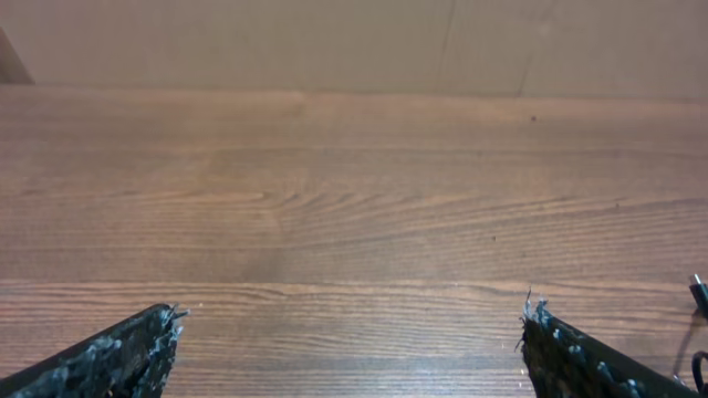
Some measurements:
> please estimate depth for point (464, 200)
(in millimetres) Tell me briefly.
The distance between the lens and point (464, 200) is 423 millimeters.
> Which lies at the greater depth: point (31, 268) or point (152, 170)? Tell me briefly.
Of point (31, 268) and point (152, 170), the one farther from the camera is point (152, 170).
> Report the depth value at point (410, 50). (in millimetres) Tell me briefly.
Relative to the camera, point (410, 50) sits at a depth of 564 millimeters.
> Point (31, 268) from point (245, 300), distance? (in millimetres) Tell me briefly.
A straight line from point (31, 268) to point (245, 300) would be 210 millimeters long.
